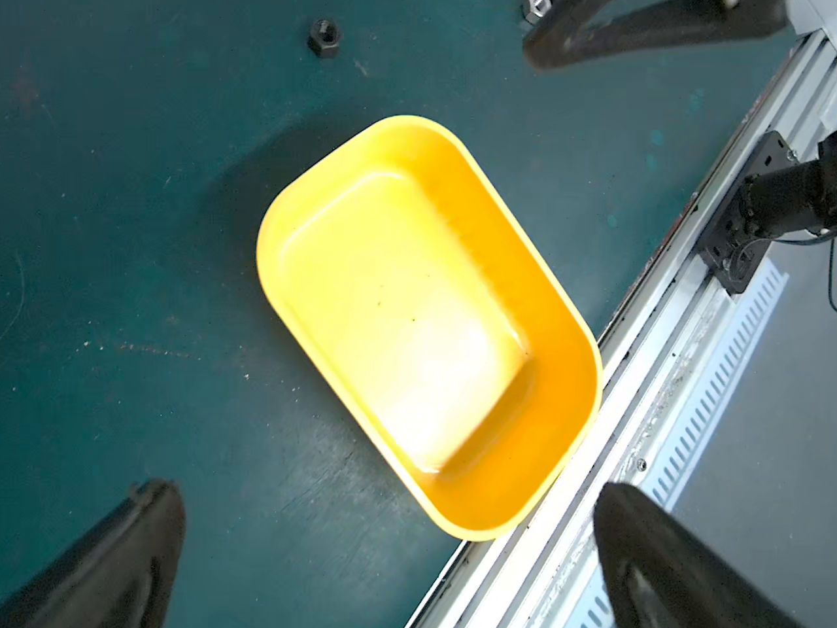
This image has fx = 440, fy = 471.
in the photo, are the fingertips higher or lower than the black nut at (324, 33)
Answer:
lower
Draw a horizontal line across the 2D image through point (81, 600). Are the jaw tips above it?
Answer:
yes
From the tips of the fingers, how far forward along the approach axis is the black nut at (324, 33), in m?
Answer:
about 0.320 m
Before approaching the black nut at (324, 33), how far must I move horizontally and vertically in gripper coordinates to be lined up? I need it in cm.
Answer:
left by 5.1 cm; up by 8.0 cm
